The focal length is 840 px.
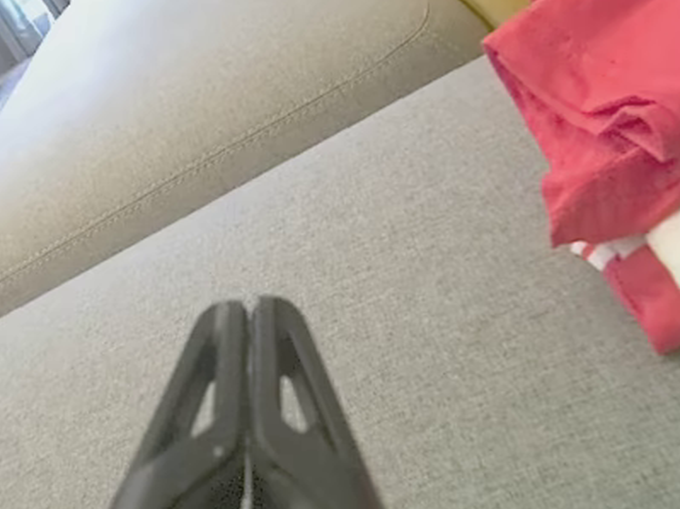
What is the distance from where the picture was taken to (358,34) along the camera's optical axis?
64.5 cm

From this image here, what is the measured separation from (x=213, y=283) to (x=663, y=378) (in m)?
0.194

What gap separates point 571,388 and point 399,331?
0.206 feet

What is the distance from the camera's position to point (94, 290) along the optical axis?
0.425m

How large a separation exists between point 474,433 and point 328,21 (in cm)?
50.1

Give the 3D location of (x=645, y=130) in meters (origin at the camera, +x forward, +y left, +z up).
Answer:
(0.211, -0.072, 0.030)

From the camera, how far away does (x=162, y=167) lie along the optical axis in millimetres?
637

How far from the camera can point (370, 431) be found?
0.241 meters

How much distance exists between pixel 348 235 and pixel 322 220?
0.088ft

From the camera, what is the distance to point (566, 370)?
0.227 m

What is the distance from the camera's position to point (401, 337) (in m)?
0.266

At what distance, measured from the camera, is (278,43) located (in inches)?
26.40

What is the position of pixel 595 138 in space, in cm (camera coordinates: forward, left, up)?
(24.6, -7.1, 3.3)

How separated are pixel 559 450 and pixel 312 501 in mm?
149

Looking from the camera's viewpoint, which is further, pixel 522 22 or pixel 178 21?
pixel 178 21

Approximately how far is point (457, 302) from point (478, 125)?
116 mm

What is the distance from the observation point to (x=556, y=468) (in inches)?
8.09

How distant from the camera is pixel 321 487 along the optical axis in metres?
0.074

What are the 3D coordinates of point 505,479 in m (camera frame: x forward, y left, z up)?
(0.209, -0.039, -0.055)
